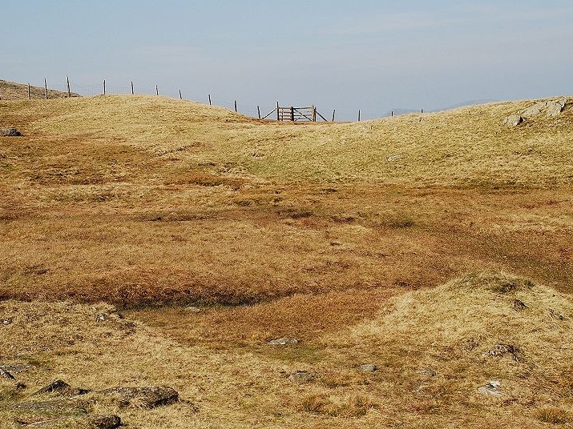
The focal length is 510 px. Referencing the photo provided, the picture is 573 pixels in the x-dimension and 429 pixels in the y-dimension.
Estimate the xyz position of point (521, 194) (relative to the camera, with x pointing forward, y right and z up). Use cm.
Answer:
(4948, 2250, 188)

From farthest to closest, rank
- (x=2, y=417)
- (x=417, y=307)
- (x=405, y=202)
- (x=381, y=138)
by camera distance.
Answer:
(x=381, y=138) → (x=405, y=202) → (x=417, y=307) → (x=2, y=417)

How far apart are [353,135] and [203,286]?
47420 mm

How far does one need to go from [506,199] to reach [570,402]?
113 ft

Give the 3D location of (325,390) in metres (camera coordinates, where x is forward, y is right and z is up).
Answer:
(17.85, 1.37, -6.15)

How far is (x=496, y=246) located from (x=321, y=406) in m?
27.3

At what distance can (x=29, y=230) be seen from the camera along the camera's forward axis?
4177 centimetres

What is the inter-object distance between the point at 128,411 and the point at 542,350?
16343 mm

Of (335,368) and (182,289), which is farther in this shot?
(182,289)

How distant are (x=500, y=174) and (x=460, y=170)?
14.1 ft

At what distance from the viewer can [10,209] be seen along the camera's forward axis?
49496 mm

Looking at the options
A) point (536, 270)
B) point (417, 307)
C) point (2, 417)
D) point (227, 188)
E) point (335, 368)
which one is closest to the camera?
point (2, 417)

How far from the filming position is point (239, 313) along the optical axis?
27.8 meters

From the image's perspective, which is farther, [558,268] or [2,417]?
[558,268]

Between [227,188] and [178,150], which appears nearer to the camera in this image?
[227,188]

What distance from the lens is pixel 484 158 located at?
58.9 metres

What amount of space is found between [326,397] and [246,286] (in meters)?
15.2

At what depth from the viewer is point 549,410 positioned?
16.0 meters

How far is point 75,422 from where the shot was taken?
13.6 m

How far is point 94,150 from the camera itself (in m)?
75.0

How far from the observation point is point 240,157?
72.5m

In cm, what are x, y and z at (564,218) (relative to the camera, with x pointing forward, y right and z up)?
(4230, 2273, -36)

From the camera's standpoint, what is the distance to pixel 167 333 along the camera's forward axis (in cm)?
2503
